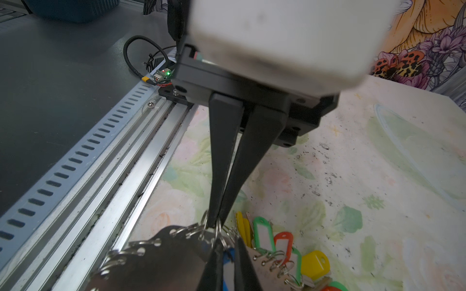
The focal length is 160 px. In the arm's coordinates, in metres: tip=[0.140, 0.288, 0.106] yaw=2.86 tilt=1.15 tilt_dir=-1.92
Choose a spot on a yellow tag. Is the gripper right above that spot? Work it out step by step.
Yellow tag: pixel (314, 262)
Going straight down, the gripper lands at: (212, 268)
Error right in the picture ~ 0.111 m
Error up in the picture ~ 0.005 m
Picture right, in the arm's axes = (cos(yaw), sin(yaw)) = (cos(2.86), sin(2.86)) = (-0.961, 0.278)
Picture up, in the arm's axes = (-sin(yaw), cos(yaw)) = (-0.278, -0.961)
Move = error right * picture right + error up * picture up = 0.111 * (-0.961, 0.278) + 0.005 * (-0.278, -0.961) = (-0.108, 0.026) m
New position = tip + move = (0.140, 0.288) + (-0.108, 0.026) = (0.032, 0.314) m
Length of the move = sqrt((-0.108)**2 + 0.026**2) = 0.111 m
Lined up (within 0.02 m)? 0.111 >= 0.02, so no
